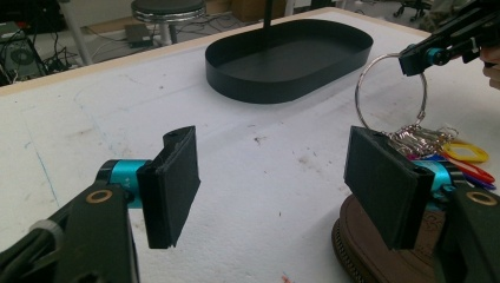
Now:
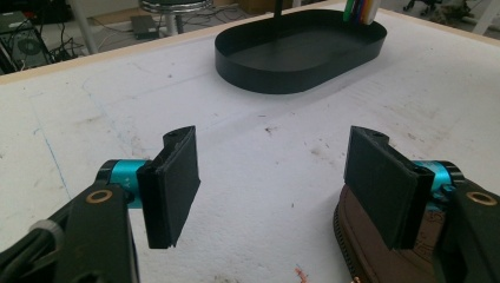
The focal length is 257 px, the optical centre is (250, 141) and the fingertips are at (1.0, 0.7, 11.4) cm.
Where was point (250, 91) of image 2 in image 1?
[240, 101]
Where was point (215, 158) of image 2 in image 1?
[204, 168]
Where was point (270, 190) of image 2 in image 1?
[258, 199]
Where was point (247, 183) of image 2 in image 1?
[235, 192]
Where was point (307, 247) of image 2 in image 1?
[293, 254]
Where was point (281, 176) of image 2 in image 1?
[269, 185]
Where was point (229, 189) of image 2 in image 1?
[218, 199]
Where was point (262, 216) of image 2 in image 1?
[250, 225]
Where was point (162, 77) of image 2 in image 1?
[153, 88]
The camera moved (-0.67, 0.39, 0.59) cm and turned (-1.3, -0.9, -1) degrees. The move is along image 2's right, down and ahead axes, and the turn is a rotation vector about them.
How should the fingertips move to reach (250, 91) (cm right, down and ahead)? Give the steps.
Same point in image 1: (240, 101)
Lens distortion: small
Corrected for the turn = (240, 101) rotated by (1.3, 0.9, 1) degrees = (245, 95)
Disparity in x = 245 - 250 = -5 px, too small to triangulate
Estimated depth ≈ 30.7 cm
Right of the camera = (x - centre x) × depth / focal length = (250 - 250) × 30.7 / 257 = 0.0 cm
Down from the camera = (y - centre y) × depth / focal length = (91 - 141) × 30.7 / 257 = -6.0 cm
Offset = (right, down, depth) - fingertips = (0.0, -6.0, 30.7) - (1.0, 0.7, 11.4) = (-1.0, -6.7, 19.3) cm
Between the fingers? no
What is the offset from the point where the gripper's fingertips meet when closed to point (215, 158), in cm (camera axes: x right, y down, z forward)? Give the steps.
Same point in image 1: (204, 168)
Lens distortion: small
Corrected for the turn = (204, 168) rotated by (1.3, 0.9, 1) degrees = (208, 161)
Disparity in x = 208 - 215 = -7 px, too small to triangulate
Estimated depth ≈ 22.5 cm
Right of the camera = (x - centre x) × depth / focal length = (215 - 250) × 22.5 / 257 = -3.1 cm
Down from the camera = (y - centre y) × depth / focal length = (158 - 141) × 22.5 / 257 = 1.5 cm
Offset = (right, down, depth) - fingertips = (-3.1, 1.5, 22.5) - (1.0, 0.7, 11.4) = (-4.1, 0.8, 11.1) cm
Between the fingers? no
